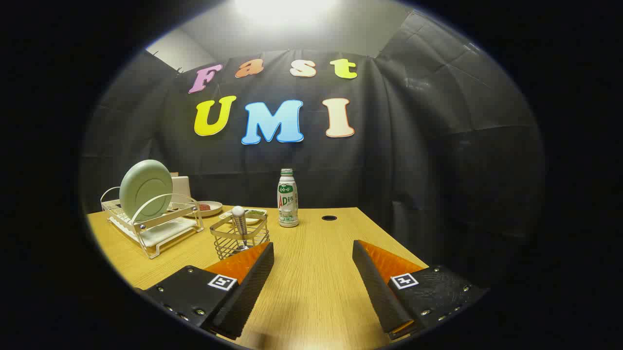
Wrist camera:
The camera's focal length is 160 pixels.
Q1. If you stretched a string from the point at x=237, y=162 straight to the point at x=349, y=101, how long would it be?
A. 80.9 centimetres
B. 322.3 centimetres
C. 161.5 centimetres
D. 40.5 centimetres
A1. A

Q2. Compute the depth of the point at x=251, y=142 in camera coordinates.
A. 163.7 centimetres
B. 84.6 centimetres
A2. B

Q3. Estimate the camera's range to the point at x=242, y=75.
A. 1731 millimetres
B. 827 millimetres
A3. B

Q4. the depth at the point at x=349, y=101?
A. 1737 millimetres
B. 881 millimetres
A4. B

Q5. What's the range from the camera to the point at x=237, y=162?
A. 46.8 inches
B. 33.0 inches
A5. B

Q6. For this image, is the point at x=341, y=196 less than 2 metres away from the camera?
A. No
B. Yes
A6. B

